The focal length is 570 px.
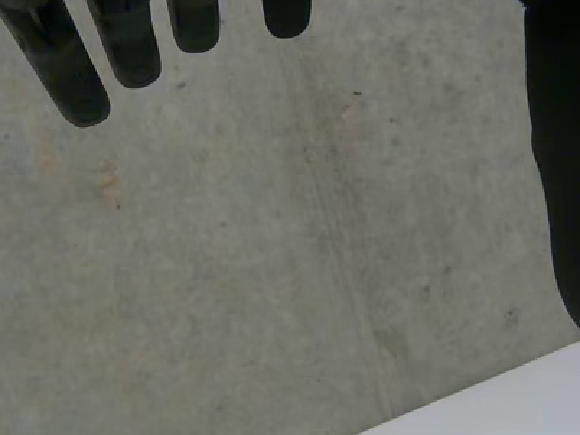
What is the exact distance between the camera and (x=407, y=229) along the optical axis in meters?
0.749

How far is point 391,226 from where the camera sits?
744mm

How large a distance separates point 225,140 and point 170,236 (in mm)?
133

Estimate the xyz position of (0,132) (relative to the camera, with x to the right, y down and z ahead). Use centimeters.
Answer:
(-32.1, -9.4, 64.1)

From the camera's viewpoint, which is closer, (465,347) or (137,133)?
(137,133)

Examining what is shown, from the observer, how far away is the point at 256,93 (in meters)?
0.702

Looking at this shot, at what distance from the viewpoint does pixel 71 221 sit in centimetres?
65.8

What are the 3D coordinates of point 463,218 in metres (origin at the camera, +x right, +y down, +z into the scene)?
(0.237, 0.003, 0.767)

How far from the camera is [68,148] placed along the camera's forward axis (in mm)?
657

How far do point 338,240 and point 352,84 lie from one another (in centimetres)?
19.9

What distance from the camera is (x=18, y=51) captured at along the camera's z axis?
643 millimetres

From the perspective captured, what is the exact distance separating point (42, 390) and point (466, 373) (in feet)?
1.799

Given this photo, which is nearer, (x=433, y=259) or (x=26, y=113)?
(x=26, y=113)

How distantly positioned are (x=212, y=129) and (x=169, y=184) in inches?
3.31

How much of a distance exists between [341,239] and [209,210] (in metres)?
0.171

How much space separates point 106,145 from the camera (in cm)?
66.5

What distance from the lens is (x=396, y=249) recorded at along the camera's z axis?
746 mm

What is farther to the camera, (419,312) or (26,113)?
(419,312)

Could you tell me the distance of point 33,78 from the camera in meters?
0.647

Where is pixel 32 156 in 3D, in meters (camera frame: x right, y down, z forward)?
(-0.290, -0.068, 0.649)

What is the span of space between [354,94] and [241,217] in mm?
213
